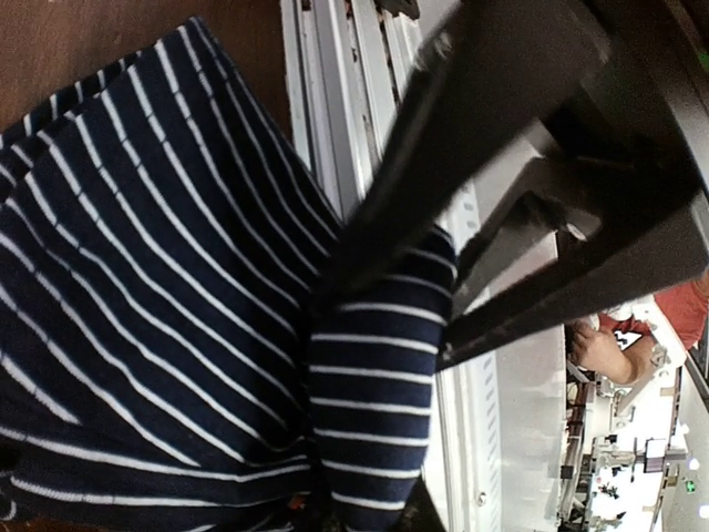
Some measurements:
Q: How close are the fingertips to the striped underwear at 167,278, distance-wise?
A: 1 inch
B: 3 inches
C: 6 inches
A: B
